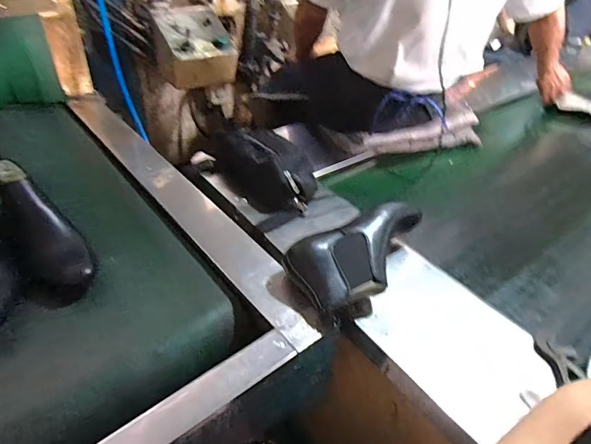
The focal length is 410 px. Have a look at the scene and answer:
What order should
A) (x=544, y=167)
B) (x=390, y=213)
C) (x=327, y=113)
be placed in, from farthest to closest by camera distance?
(x=544, y=167) → (x=327, y=113) → (x=390, y=213)

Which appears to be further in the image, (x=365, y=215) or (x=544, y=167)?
(x=544, y=167)

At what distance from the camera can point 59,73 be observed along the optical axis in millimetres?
1082

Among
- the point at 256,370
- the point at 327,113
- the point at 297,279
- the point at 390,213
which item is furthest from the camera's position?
the point at 327,113

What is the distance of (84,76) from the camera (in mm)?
1136

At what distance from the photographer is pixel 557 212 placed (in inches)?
36.55

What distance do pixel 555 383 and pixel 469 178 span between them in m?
0.550

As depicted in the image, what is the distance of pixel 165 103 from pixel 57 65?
30.65 inches

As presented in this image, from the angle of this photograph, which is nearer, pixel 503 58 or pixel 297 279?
pixel 297 279

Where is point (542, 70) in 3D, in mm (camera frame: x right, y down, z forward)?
(741, -455, 1214)

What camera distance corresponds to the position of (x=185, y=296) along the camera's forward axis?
64.8 centimetres

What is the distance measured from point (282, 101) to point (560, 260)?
0.868 m

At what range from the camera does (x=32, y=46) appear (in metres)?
1.012

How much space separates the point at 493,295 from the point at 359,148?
466mm

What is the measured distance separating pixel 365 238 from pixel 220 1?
1490 millimetres

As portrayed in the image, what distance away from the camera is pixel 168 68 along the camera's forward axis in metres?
1.482

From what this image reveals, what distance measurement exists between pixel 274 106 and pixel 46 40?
0.637 metres

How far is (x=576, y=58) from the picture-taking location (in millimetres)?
2096

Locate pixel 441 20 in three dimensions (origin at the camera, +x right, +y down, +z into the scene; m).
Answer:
(0.298, -0.412, 0.822)

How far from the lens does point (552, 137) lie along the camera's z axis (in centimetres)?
141.8

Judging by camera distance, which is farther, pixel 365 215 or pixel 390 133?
pixel 390 133

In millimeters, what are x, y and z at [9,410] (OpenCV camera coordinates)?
(-380, 250, 547)

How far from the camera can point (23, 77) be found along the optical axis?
1.050 metres
